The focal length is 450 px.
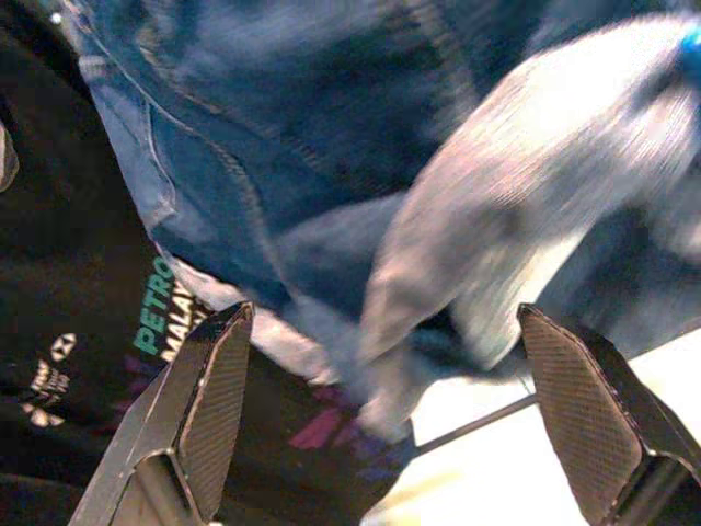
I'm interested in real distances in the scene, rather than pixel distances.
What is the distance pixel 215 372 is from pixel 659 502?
0.08 metres

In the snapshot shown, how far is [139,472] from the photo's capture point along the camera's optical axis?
0.215 feet

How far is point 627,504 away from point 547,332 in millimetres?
35

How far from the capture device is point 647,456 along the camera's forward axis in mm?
68

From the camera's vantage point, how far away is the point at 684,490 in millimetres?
71

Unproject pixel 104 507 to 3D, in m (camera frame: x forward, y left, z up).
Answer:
(0.064, 0.036, -0.037)

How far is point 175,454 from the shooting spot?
6.8cm

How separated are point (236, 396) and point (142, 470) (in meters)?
0.03

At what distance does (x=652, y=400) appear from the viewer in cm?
7.6

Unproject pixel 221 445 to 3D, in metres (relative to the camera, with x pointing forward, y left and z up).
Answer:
(0.085, 0.025, -0.036)

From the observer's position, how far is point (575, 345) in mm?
89

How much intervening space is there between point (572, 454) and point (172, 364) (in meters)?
0.08

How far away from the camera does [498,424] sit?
0.79m

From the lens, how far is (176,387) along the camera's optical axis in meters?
0.08

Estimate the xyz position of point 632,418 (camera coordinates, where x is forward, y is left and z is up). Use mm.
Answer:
(72, -46, -27)

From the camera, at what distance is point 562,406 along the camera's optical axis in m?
0.09

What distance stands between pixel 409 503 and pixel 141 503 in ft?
2.72
